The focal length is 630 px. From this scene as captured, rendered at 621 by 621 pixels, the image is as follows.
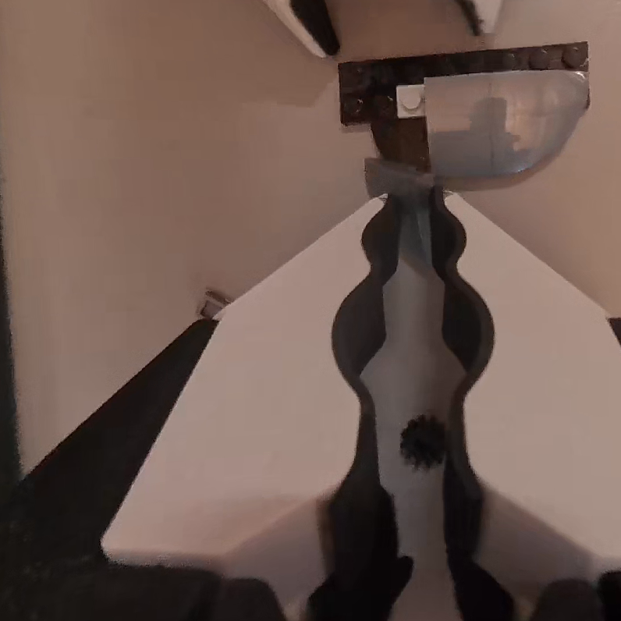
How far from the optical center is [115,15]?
0.611ft

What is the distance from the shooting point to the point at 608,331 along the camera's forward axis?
0.285ft

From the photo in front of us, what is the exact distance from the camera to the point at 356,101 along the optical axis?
16.3cm

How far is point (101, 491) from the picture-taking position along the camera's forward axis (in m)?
0.076

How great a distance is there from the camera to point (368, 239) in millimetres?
114

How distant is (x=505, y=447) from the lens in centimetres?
7.3

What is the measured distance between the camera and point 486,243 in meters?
0.108

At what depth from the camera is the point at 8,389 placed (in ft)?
0.696
